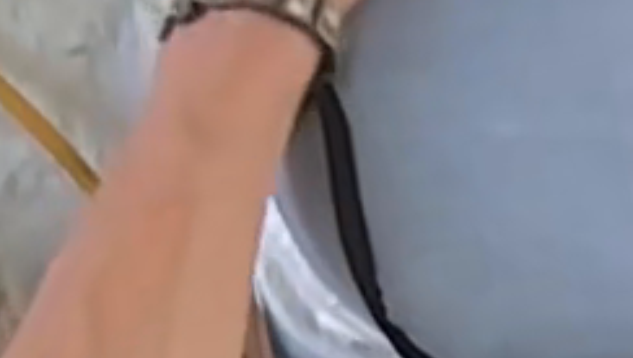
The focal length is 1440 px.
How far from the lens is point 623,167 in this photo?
18.35 inches

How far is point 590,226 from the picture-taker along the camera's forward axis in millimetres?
460

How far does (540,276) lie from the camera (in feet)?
1.49

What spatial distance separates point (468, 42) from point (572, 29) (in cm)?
3.4

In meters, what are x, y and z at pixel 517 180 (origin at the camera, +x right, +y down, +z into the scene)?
(0.062, 0.000, 0.461)

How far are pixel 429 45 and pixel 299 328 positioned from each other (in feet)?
0.45

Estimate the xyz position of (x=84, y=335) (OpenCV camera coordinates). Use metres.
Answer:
(-0.060, 0.041, 0.372)

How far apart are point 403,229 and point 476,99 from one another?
0.170 ft

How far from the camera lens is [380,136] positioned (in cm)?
46.6

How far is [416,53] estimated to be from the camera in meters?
0.48

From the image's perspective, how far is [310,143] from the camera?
47.6 centimetres

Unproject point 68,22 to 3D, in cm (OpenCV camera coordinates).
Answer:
(-10.8, -6.9, 62.2)

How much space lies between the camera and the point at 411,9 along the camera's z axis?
19.19 inches

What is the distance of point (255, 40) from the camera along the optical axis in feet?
1.50

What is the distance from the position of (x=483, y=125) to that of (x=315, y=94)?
55 millimetres

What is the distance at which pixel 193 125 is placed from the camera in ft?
1.39

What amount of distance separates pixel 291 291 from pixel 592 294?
14.5 cm

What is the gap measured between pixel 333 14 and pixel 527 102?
0.07 m
